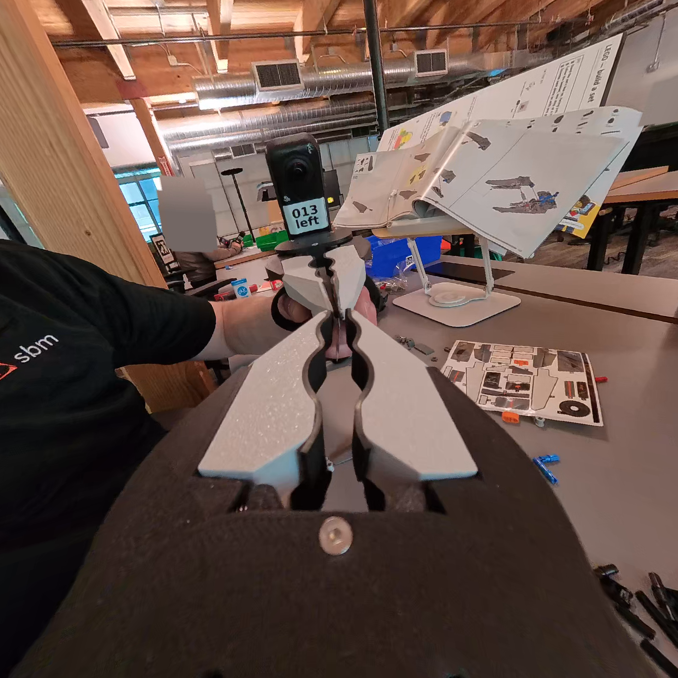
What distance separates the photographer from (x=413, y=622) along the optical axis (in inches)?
1.59

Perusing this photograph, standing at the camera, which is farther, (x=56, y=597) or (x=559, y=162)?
(x=559, y=162)

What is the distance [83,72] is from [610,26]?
8030mm

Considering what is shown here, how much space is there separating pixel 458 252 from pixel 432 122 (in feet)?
7.602

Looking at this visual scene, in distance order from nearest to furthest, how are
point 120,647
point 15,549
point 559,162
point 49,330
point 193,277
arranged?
point 120,647, point 15,549, point 49,330, point 559,162, point 193,277

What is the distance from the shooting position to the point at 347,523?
5.2 centimetres

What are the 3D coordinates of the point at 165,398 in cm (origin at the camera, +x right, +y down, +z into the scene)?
(-53.9, 18.4, 88.1)

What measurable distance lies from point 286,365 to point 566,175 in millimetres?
511

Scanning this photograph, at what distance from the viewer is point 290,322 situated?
0.333m

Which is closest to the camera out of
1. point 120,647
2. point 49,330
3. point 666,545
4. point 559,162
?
point 120,647

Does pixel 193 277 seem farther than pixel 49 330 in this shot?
Yes

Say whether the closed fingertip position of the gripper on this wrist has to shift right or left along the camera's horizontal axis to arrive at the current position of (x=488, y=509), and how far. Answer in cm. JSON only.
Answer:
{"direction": "right", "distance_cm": 3.0}

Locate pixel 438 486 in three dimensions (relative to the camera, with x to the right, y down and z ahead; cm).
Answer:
(2.1, 3.2, 6.1)

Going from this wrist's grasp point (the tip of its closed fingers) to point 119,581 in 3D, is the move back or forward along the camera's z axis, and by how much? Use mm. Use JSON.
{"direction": "back", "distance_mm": 105}

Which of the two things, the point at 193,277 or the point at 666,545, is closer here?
the point at 666,545

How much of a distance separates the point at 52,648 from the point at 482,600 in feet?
0.206

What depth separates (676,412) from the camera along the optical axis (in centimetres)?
26.8

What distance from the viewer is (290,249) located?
0.248 meters

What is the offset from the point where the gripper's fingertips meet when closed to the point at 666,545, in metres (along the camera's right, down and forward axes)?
(0.213, 0.149, 0.033)

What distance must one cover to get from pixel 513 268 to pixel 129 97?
570.8 centimetres

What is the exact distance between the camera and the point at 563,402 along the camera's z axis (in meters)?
0.294

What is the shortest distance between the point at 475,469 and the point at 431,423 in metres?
0.014

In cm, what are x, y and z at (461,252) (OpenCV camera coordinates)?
(117.3, -82.5, 271.8)

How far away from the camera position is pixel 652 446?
24.5 centimetres

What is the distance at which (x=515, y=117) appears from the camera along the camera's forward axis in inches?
18.95

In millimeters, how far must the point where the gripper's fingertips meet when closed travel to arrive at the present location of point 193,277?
2406

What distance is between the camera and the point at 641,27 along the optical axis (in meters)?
4.486
